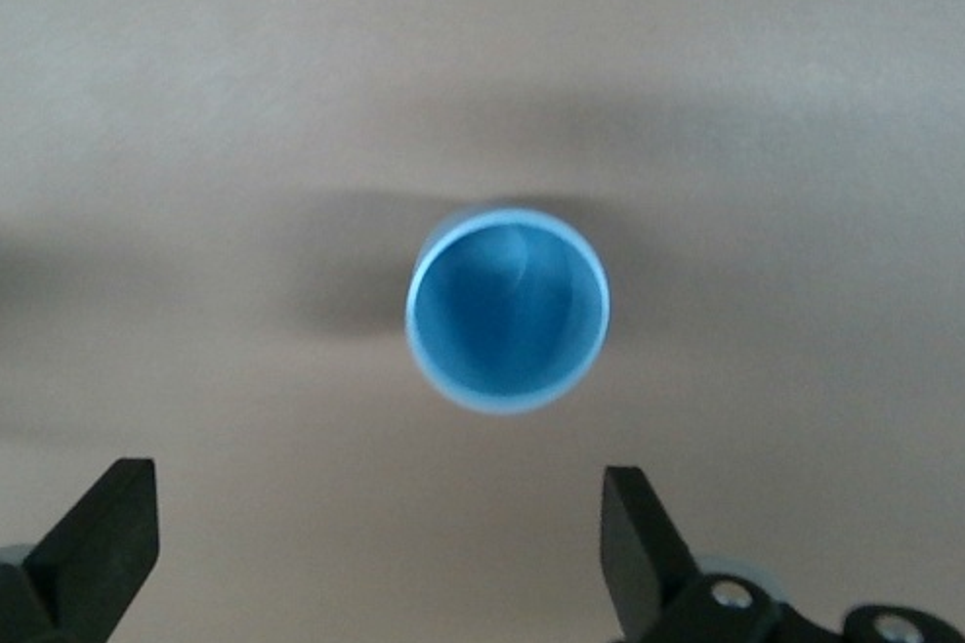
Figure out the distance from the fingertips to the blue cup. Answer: 22.4 cm
